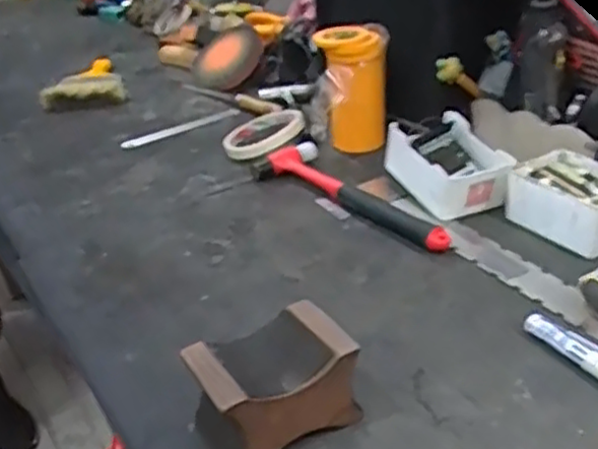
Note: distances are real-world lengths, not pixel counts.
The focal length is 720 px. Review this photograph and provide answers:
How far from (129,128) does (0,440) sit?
0.91 metres

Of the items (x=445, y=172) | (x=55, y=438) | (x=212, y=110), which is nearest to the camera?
(x=445, y=172)

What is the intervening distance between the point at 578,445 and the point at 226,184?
1.485ft

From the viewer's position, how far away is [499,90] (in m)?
0.71

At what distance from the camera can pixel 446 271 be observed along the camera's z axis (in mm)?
602

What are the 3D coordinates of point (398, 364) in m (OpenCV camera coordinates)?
(0.069, 0.097, 0.502)

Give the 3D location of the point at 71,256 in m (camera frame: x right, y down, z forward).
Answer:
(-0.214, 0.030, 0.675)

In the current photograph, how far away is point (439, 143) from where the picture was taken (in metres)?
0.69

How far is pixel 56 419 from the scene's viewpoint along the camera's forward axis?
1542 mm

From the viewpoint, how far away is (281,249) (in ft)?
2.12

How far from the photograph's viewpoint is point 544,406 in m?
0.46

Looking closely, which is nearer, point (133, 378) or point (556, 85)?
point (133, 378)

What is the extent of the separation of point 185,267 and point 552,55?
383mm

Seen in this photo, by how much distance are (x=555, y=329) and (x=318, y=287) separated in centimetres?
18.4

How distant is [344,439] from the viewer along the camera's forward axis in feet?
1.45

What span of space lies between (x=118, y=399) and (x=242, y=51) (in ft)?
2.07

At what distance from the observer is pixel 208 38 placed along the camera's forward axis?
107.1 cm

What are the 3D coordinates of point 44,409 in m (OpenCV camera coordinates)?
(-0.562, 0.408, 1.581)

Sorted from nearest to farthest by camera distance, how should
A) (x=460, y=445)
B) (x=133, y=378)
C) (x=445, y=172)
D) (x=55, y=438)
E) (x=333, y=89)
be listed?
(x=460, y=445), (x=133, y=378), (x=445, y=172), (x=333, y=89), (x=55, y=438)

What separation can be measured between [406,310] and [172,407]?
0.20 meters

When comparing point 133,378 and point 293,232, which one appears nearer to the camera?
point 133,378

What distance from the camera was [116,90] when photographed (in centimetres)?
99.5

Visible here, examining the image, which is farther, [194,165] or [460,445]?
[194,165]
